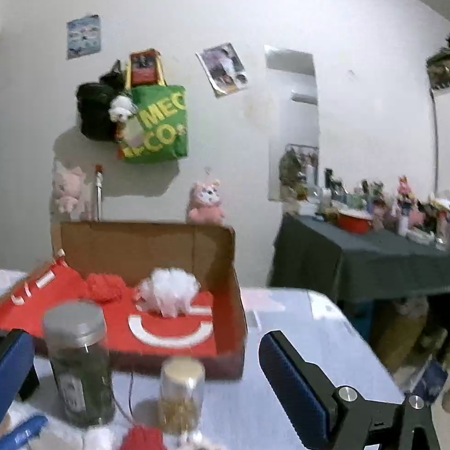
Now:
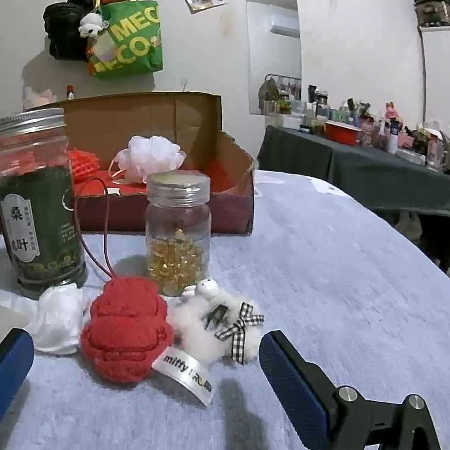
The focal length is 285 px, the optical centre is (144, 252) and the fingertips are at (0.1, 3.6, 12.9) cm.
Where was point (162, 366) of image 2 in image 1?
out of view
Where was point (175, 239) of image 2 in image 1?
[177, 402]
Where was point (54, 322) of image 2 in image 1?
out of view
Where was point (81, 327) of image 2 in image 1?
out of view
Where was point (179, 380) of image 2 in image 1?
out of view
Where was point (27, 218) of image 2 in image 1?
[78, 390]
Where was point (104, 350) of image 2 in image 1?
out of view
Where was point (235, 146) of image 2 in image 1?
[239, 299]
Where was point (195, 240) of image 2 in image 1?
[193, 399]
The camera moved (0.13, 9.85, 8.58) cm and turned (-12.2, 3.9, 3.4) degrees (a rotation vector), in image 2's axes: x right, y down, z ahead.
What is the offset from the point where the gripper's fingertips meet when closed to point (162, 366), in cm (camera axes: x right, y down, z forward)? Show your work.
Same point in image 1: out of view, so can't triangulate
Depth by eye ≈ 12.4 cm
Right of the camera ≈ 0.9 cm
Down from the camera ≈ 5.3 cm
Offset = (right, down, depth) − fingertips = (0.9, 5.3, 12.4) − (0.1, 3.6, 12.9) = (0.8, 1.7, -0.5) cm
Between the fingers? maybe
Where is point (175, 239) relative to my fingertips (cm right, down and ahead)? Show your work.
Same point in image 1: (177, 402)
Lens distortion: too large to triangulate
Depth by eye ≈ 17.6 cm
Right of the camera = (x − centre x) × depth ÷ focal length = (175 − 144) × 17.6 ÷ 285 = 1.9 cm
Down from the camera = (y − centre y) × depth ÷ focal length = (239 − 252) × 17.6 ÷ 285 = -0.8 cm
Offset = (right, down, depth) − fingertips = (1.9, -0.8, 17.6) − (0.1, 3.6, 12.9) = (1.8, -4.4, 4.7) cm
Between the fingers? no
